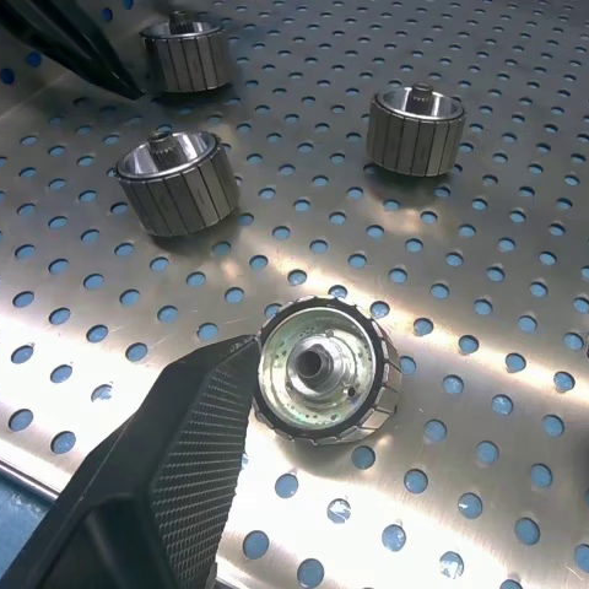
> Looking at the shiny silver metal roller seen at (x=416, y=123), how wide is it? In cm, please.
about 3.7 centimetres
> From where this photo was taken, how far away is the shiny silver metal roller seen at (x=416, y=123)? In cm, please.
about 18.3 centimetres
